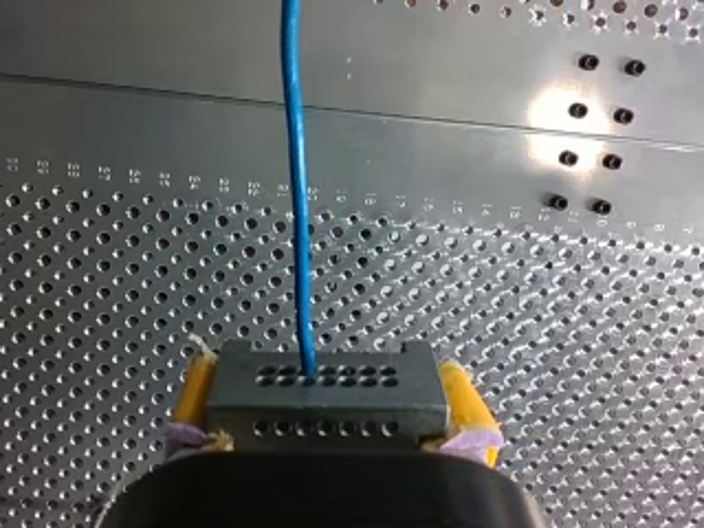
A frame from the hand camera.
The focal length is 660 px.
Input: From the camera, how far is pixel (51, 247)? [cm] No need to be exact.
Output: 45
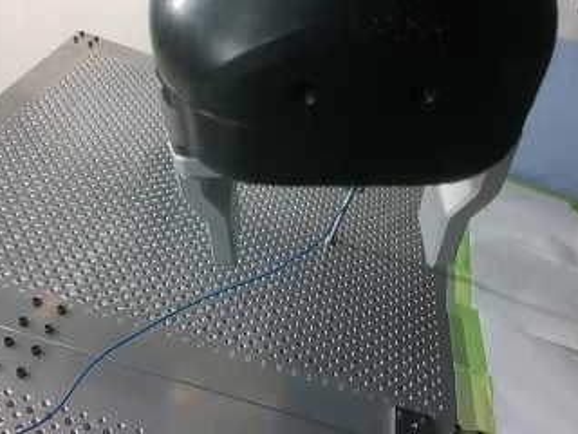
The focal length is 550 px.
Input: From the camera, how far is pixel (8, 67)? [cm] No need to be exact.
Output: 176
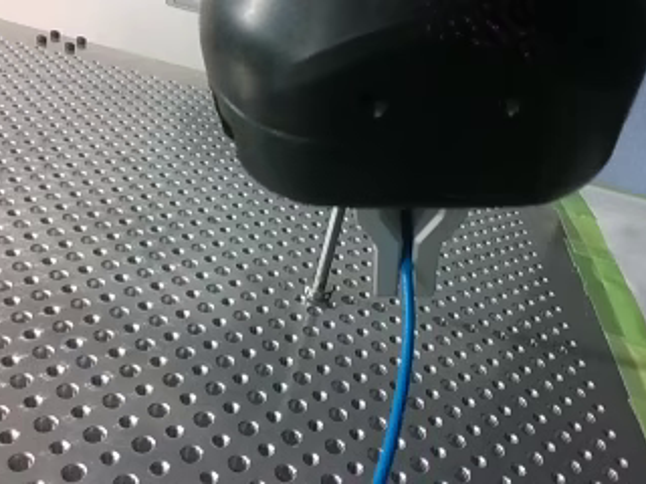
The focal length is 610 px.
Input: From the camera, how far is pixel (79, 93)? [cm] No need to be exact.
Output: 59
